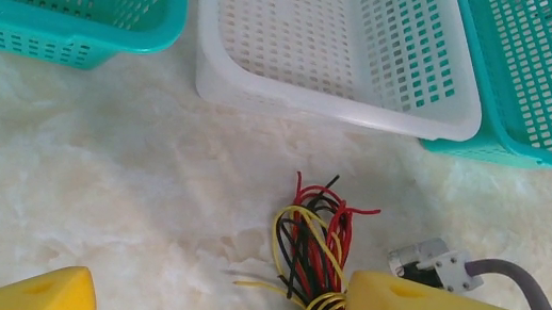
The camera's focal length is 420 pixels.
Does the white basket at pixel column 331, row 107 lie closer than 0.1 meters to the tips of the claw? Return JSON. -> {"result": false}
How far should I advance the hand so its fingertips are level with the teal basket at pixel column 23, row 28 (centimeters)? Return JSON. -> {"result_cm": 14.8}
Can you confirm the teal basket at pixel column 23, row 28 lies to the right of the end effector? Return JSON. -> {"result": false}
